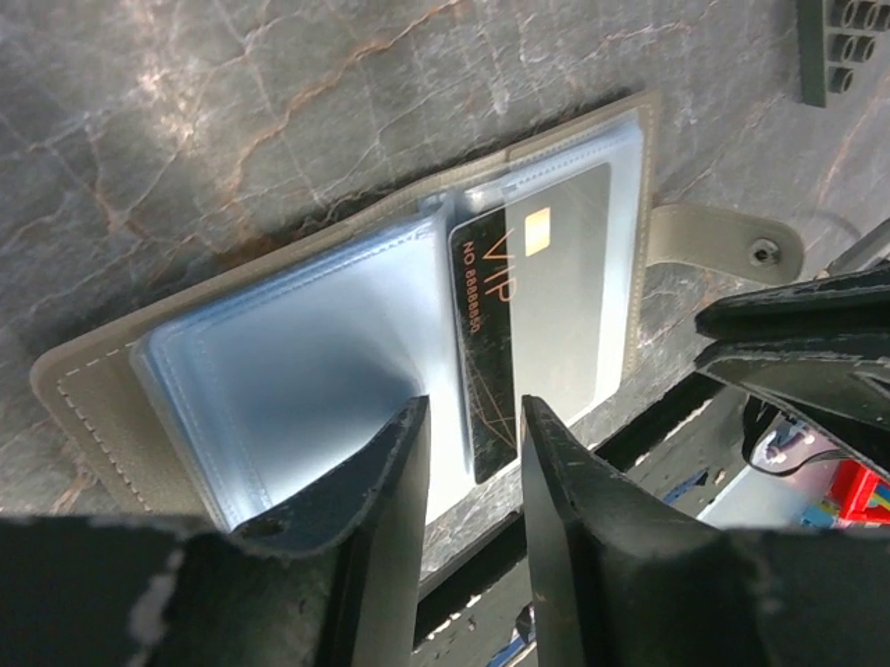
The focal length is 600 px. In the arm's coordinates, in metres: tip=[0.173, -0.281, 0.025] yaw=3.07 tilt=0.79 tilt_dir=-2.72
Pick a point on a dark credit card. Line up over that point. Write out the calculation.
Dark credit card: pixel (479, 239)
Going straight down, the gripper lands at: (452, 394)
Gap right in the image ≈ 0.009 m
Gap up in the image ≈ 0.040 m
Image right, in the arm's axes = (cos(yaw), sin(yaw)) = (cos(3.07), sin(3.07)) = (-0.997, 0.072)
Image up, in the arm's axes = (-sin(yaw), cos(yaw)) = (-0.072, -0.997)
Move = gap right × image right + gap up × image up = 0.009 × (-0.997, 0.072) + 0.040 × (-0.072, -0.997) = (-0.012, -0.039) m
Target = tip + move = (0.173, -0.281) + (-0.012, -0.039) = (0.161, -0.320) m
Length of the move = √((-0.012)² + (-0.039)²) = 0.041 m
Lined up to begin with (within 0.02 m)? 0.041 ≥ 0.02, so no
